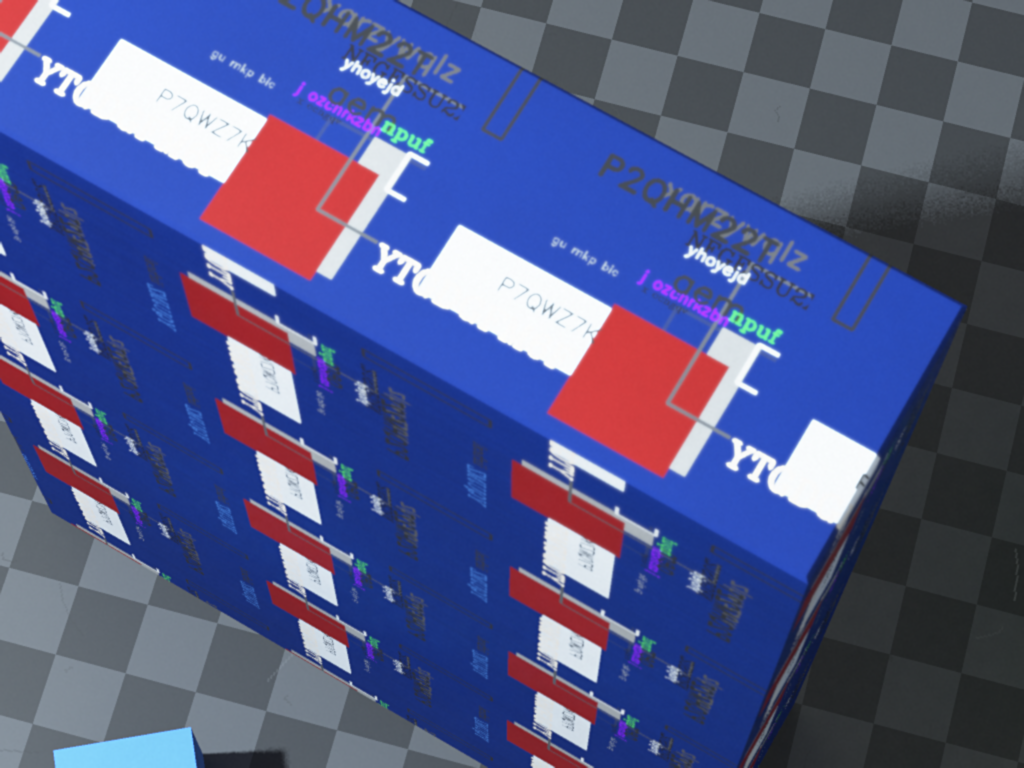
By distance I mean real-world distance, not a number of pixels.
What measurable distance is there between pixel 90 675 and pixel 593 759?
0.152 metres

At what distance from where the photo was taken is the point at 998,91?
78.5 cm

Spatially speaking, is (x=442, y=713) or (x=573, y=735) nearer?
(x=573, y=735)

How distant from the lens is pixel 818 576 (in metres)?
0.467

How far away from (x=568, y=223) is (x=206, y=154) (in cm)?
6.0

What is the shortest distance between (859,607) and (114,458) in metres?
0.205

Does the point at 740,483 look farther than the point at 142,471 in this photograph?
No

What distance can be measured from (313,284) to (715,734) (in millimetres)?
150

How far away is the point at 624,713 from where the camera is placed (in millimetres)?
589

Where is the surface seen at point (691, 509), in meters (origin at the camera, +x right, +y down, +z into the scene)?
(0.028, 0.020, 0.449)

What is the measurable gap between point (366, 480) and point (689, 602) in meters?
0.077

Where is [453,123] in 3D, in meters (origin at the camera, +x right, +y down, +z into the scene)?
(-0.010, -0.043, 0.470)

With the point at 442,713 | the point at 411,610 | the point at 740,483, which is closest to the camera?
the point at 740,483

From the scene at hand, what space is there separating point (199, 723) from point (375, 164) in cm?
29.0

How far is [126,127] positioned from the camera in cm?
47.0

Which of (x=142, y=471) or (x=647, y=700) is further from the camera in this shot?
(x=142, y=471)

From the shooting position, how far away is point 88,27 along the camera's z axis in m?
0.476

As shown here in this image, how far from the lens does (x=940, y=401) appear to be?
755 millimetres

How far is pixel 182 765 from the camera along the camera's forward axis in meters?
0.691

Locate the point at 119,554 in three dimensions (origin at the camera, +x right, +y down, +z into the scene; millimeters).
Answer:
(-101, 44, 740)

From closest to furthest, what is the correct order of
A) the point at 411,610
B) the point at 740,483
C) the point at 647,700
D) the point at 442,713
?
the point at 740,483
the point at 647,700
the point at 411,610
the point at 442,713

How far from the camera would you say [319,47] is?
1.557 ft

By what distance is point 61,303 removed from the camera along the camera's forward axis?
547 millimetres
